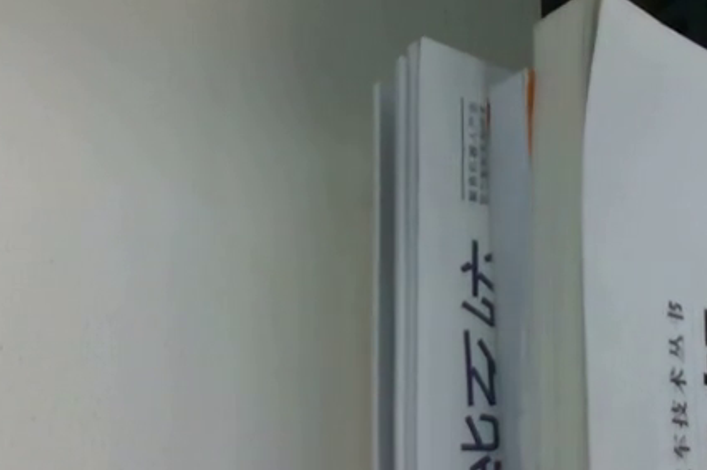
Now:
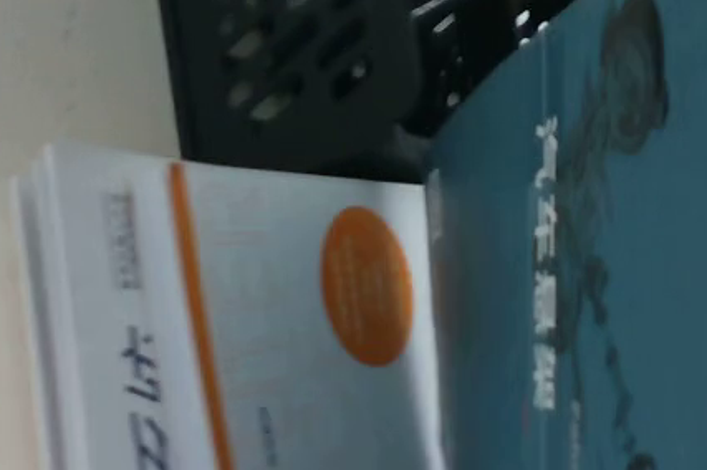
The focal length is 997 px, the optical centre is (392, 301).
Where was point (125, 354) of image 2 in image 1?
[465, 269]
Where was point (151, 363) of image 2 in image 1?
[489, 283]
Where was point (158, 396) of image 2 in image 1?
[492, 320]
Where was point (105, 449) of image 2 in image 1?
[434, 362]
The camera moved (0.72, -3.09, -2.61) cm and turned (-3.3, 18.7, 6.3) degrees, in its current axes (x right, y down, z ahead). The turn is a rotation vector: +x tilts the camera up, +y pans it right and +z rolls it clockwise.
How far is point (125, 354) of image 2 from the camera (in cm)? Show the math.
In image 1: (465, 269)
Lens distortion: small
Corrected for the turn = (465, 269) rotated by (3.3, -18.7, -6.3) degrees = (127, 219)
Parallax in y = 219 - 354 = -135 px
Pixels from centre = 219 - 301 = -82 px
Depth = (focal length × move down - pixels from centre × move ahead) / parallax = (997 × (-3.09) - (-82) × (-2.61)) / (-135) = (-3080.73 - 214.02) / (-135) = -3294.75 / (-135) = 24.4 cm
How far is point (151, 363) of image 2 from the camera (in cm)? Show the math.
In image 1: (489, 283)
Lens distortion: small
Corrected for the turn = (489, 283) rotated by (3.3, -18.7, -6.3) degrees = (154, 231)
Parallax in y = 231 - 363 = -132 px
Pixels from centre = 231 - 301 = -70 px
Depth = (focal length × move down - pixels from centre × move ahead) / parallax = (997 × (-3.09) - (-70) × (-2.61)) / (-132) = (-3080.73 - 182.7) / (-132) = -3263.43 / (-132) = 24.7 cm
